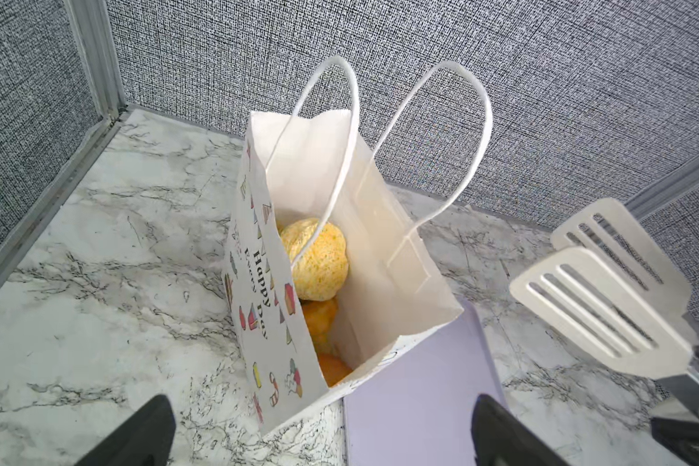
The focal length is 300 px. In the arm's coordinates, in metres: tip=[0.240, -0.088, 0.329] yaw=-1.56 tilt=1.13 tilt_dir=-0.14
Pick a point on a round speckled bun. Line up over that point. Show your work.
Round speckled bun: pixel (319, 261)
Spot straight below the gripper: (233, 462)
Gap right in the picture ≈ 0.048 m
Gap up in the picture ≈ 0.147 m
Picture right, in the arm's axes = (cos(yaw), sin(yaw)) = (cos(-1.56), sin(-1.56)) = (0.011, -1.000)
Picture up, in the arm's axes = (-sin(yaw), cos(yaw)) = (1.000, 0.011)
Move = gap right × picture right + gap up × picture up = 0.048 × (0.011, -1.000) + 0.147 × (1.000, 0.011) = (0.148, -0.046) m
Goal = tip + move = (0.240, -0.088) + (0.148, -0.046) = (0.388, -0.134) m
Length of the move = √(0.148² + (-0.046)²) = 0.155 m
Lined up already (within 0.02 m)? 0.155 ≥ 0.02, so no
